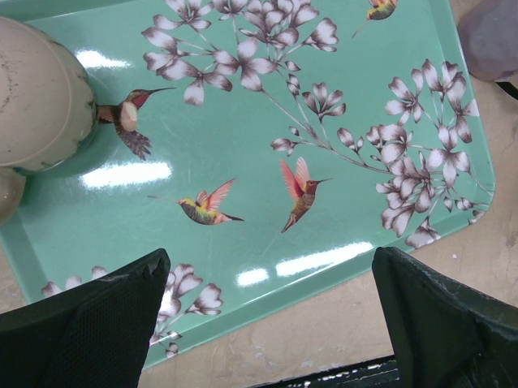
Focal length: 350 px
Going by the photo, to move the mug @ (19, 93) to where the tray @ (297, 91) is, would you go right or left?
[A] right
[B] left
A
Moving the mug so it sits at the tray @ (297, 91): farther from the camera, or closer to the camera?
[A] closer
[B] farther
B
